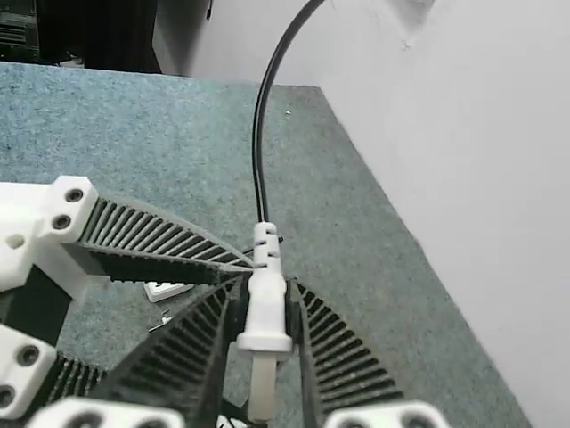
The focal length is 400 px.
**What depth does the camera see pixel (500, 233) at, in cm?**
Its depth is about 51.3 centimeters.

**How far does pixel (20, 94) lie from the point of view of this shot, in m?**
Roughly 0.521 meters from the viewpoint.

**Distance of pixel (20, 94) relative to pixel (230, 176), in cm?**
roughly 28.8 centimeters

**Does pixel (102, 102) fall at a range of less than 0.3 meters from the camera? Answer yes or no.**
no

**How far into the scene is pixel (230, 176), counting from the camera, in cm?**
Depth: 56.5 centimeters.

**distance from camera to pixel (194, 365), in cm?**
8.7 centimeters from the camera.

